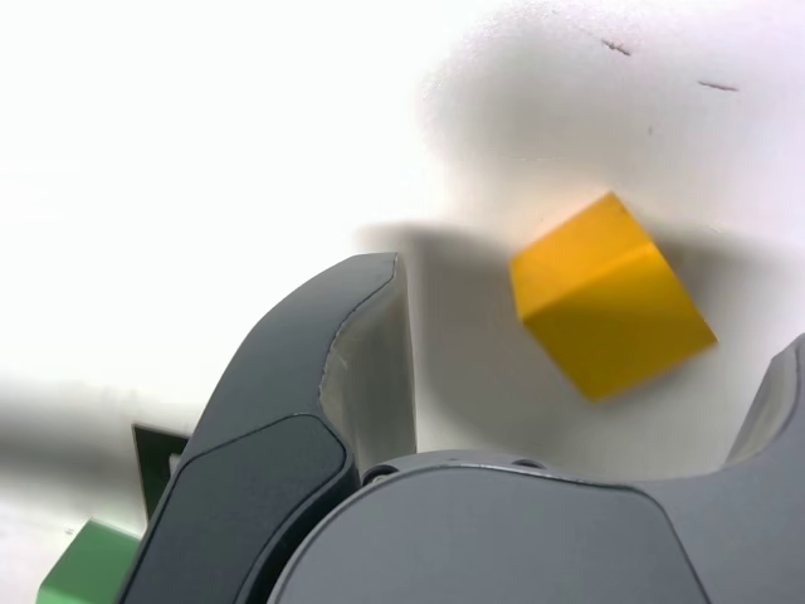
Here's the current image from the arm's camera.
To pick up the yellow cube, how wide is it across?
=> around 4.0 centimetres
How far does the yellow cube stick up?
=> around 3.9 centimetres
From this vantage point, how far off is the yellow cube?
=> around 13.7 centimetres
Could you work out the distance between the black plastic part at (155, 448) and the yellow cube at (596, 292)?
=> around 22.7 centimetres
